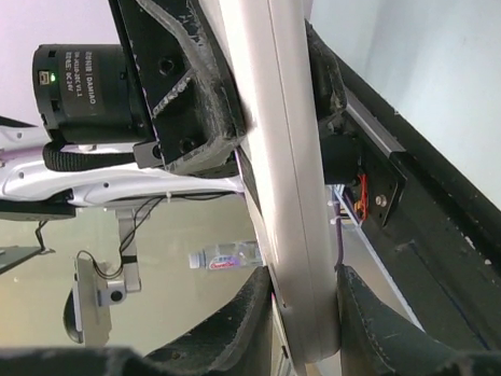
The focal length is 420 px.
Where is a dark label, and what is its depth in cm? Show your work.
Position in the image: (80, 83)
Endpoints: (75, 51), (84, 116)
Span in the image = sqrt((84 - 75)**2 + (116 - 51)**2) = 66 px
True span ~ 3.5 cm
Depth = focal length * true span / span in the image = 420 * 3.5 / 66 = 22.3 cm
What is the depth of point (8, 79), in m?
0.638
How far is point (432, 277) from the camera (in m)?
0.420
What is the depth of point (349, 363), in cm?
10.3
